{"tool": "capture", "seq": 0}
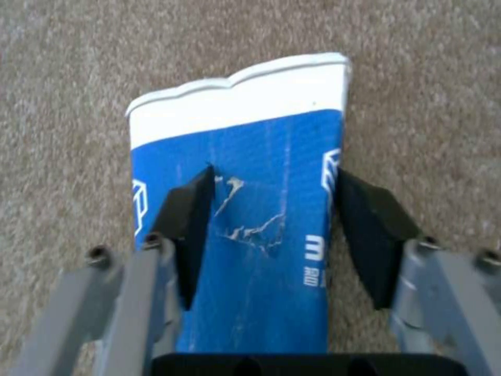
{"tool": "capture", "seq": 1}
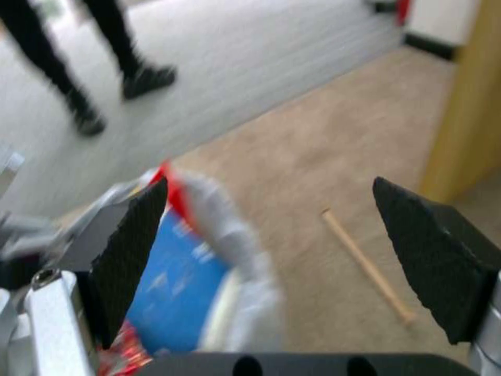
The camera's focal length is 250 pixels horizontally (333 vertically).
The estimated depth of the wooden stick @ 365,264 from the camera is 54.3 centimetres.
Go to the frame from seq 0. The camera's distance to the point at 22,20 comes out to 17.6 centimetres.
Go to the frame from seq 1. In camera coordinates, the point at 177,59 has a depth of 150.5 centimetres.
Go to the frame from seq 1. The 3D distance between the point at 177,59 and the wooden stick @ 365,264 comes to 137.9 centimetres.
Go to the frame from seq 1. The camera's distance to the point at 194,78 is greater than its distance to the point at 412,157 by 59.7 centimetres.
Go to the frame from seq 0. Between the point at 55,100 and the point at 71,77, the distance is 1.5 centimetres.
